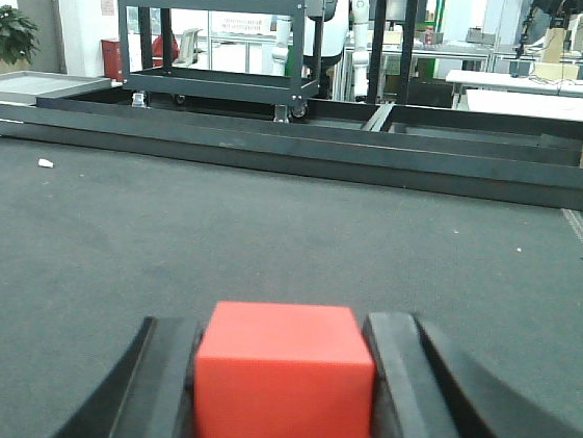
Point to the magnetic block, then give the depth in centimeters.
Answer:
[284,394], 9.6 centimeters

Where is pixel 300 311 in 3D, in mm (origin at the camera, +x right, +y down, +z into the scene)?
(2, 21, 115)

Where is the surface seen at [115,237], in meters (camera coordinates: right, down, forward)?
(-0.259, 0.028, 0.755)

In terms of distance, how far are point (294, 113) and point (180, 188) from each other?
0.899 meters

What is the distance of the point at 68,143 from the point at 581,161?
3.599 ft

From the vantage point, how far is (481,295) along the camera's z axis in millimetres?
649

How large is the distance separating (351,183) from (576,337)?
1.683 feet

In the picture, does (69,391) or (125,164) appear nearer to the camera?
(69,391)

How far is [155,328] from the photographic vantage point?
0.104 metres

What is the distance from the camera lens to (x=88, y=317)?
56.8cm

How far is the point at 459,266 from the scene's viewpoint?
71.4 cm

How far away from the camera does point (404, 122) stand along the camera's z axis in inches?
70.75

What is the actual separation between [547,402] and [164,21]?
1899 mm

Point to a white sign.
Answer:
(245, 25)

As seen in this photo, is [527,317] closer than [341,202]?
Yes

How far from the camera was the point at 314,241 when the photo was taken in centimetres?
76.9

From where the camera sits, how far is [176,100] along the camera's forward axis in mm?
1978

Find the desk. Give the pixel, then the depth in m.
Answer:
(256, 228), 0.807 m

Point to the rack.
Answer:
[213, 80]

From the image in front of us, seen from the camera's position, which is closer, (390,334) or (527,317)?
(390,334)

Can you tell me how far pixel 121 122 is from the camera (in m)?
1.117
